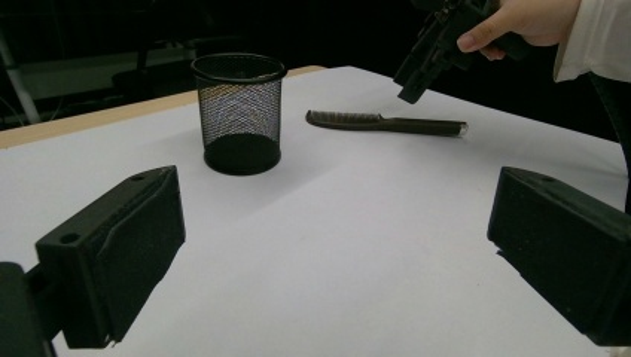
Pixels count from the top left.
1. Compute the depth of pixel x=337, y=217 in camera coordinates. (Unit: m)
0.286 m
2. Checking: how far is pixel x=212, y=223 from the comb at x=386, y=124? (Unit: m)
0.272 m
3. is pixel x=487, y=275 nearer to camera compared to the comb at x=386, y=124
yes
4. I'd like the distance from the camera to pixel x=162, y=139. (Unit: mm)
377 mm
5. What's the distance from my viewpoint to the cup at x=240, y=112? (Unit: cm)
29.0 cm
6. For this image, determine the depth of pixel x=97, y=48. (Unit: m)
1.572 m
